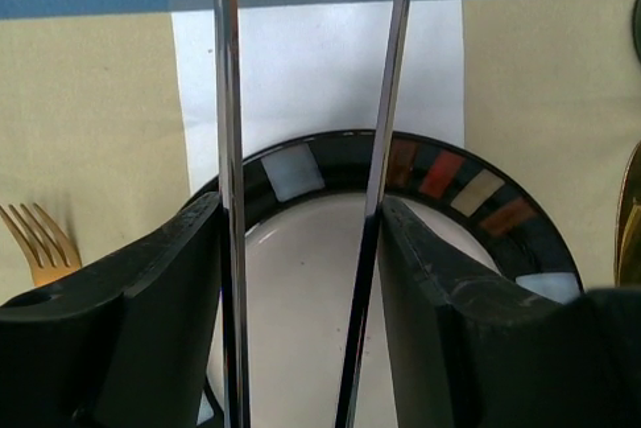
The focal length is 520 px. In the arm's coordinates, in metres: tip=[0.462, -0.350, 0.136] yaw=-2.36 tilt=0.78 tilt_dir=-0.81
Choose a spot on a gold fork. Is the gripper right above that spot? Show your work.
Gold fork: at (40, 235)
Going straight down, the gripper lands at: (307, 165)
Offset right in the picture ≈ -0.138 m
Offset up in the picture ≈ -0.039 m
Picture right, in the arm's axes = (cos(yaw), sin(yaw)) = (cos(-2.36), sin(-2.36)) = (-0.710, -0.704)
Picture up, in the arm's axes = (-sin(yaw), cos(yaw)) = (0.704, -0.710)
Move = offset right × picture right + offset up × picture up = -0.138 × (-0.710, -0.704) + (-0.039) × (0.704, -0.710) = (0.071, 0.125) m
New position = tip + move = (0.462, -0.350) + (0.071, 0.125) = (0.533, -0.225) m
Distance to move = √(0.071² + 0.125²) = 0.144 m
Lined up (within 0.02 m)? 0.144 ≥ 0.02, so no
